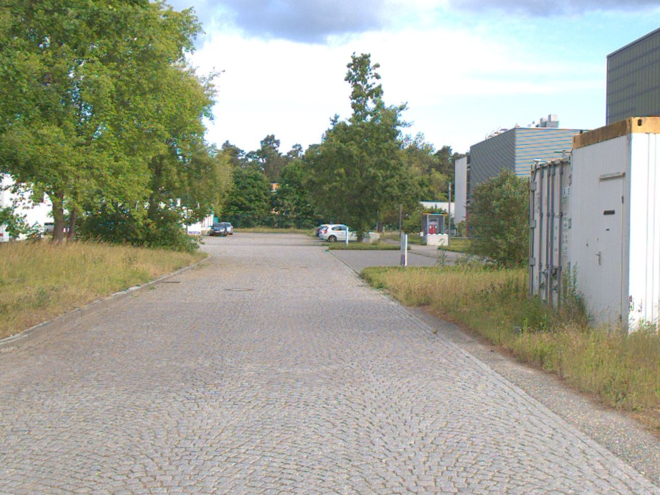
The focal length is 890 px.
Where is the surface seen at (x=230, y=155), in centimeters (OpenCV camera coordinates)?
(-416, -367, 3691)

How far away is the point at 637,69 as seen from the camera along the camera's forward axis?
44.0 meters

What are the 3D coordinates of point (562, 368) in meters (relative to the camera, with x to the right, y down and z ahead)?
(2.51, 1.24, 9.63)

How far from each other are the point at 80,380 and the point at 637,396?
5.52 meters

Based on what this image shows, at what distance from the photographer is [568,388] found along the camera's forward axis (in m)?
9.00

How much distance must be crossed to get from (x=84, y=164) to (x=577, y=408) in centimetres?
2151

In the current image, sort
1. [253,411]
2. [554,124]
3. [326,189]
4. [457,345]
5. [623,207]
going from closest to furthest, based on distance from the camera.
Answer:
[253,411] < [623,207] < [457,345] < [326,189] < [554,124]

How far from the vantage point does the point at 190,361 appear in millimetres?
10651

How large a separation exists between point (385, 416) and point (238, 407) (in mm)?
1350

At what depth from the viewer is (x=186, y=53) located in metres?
31.0

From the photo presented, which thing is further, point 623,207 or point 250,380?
point 623,207

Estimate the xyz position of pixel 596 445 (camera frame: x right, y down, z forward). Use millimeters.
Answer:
(1944, 1380, 6533)

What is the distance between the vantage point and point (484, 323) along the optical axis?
13439 millimetres

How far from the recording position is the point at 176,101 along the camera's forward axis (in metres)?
30.1

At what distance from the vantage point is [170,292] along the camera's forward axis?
22.7 metres

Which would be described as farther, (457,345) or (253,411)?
(457,345)

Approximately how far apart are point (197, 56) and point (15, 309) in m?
18.9

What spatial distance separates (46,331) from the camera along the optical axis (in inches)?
516

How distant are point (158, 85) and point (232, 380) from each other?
69.9 feet

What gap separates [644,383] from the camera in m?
8.56

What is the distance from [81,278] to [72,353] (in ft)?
31.1

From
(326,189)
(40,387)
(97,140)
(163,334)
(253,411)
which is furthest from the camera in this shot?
(326,189)
